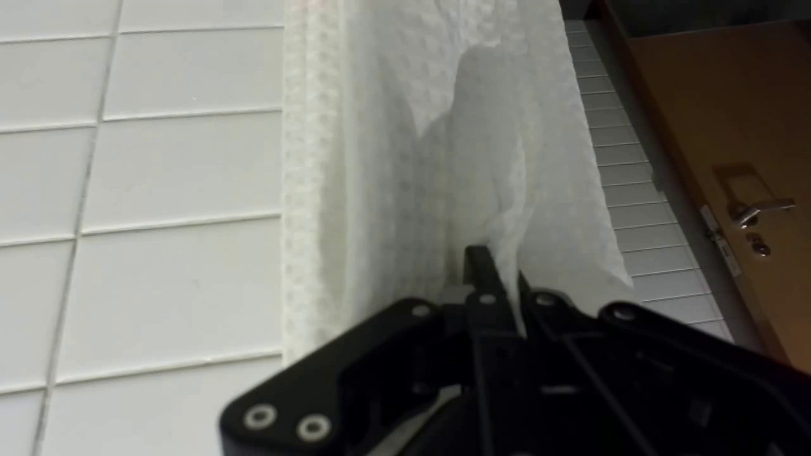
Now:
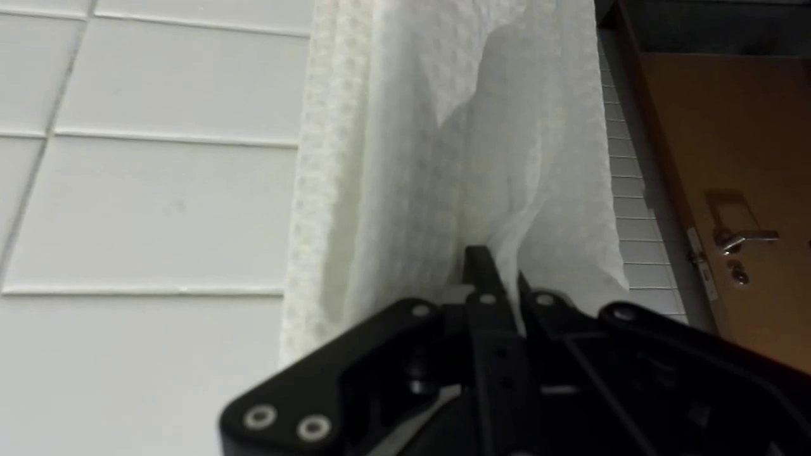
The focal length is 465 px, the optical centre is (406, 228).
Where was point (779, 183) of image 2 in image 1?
[788, 149]
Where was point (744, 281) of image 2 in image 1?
[765, 253]
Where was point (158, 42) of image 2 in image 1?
[160, 137]
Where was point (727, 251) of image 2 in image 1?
[744, 224]
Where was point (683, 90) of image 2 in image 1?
[678, 69]
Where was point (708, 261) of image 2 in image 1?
[726, 237]
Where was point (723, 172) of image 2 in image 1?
[729, 146]
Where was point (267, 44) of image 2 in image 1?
[255, 123]
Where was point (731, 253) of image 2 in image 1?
[748, 225]
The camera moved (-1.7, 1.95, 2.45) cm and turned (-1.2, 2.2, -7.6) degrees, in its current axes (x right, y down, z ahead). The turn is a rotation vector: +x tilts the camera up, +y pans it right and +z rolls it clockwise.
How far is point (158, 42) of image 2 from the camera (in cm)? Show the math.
Match in image 1: (160, 137)
Lens distortion: small
Without the rotation = (160, 137) rotated by (1.2, -2.2, 7.6) degrees = (151, 91)
Parallax in y = 91 - 42 = 49 px
Pixels from centre = 91 - 228 = -137 px
Depth = (focal length * move down - pixels from centre * move ahead) / parallax = (465 * 1.95 - (-137) * 2.45) / 49 = (906.75 - (-335.65)) / 49 = 1242.4 / 49 = 25.4 cm
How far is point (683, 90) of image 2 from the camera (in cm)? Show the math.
Match in image 1: (678, 69)
Lens distortion: small
Without the rotation = (678, 69) rotated by (1.2, -2.2, 7.6) degrees = (675, 97)
Parallax in x = 675 - 683 = -8 px, too small to triangulate
Depth by eye: about 160.7 cm
